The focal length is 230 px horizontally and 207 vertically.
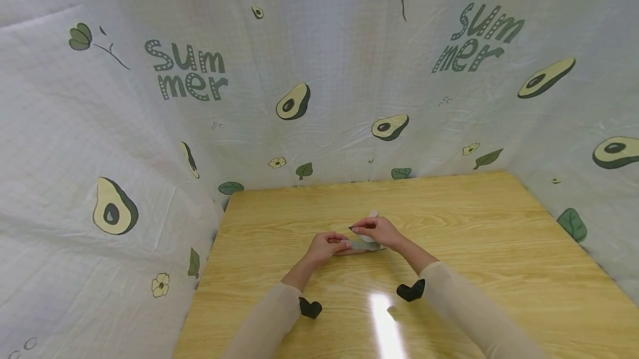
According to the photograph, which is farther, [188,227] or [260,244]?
[260,244]

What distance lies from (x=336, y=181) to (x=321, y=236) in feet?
1.013

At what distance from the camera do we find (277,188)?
0.868m

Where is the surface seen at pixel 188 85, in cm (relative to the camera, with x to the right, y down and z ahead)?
(-29.3, -23.6, 51.6)

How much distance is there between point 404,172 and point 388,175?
0.055 metres

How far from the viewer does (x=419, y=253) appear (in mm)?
469

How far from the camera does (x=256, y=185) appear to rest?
84.7cm

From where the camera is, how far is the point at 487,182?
77.6 centimetres

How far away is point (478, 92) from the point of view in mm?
551

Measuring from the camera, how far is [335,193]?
803 mm

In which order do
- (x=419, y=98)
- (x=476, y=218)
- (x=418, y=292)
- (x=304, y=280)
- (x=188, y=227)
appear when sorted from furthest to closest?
1. (x=476, y=218)
2. (x=188, y=227)
3. (x=419, y=98)
4. (x=304, y=280)
5. (x=418, y=292)

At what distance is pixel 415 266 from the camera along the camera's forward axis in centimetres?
47.4

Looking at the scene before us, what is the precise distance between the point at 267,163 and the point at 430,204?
54.2 cm

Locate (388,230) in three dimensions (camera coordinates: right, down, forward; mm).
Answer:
(161, 130, 525)

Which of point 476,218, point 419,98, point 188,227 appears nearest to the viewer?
point 419,98

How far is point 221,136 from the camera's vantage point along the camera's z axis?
25.00 inches

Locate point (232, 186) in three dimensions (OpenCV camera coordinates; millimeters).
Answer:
(-311, 27, 826)

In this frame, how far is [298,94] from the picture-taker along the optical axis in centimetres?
55.3

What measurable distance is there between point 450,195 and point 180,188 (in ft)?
2.648

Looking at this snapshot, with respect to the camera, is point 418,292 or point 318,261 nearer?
point 418,292

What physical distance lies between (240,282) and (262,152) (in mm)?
406

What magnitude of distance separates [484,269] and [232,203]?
31.02 inches

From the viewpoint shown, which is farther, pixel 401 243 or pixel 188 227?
pixel 188 227
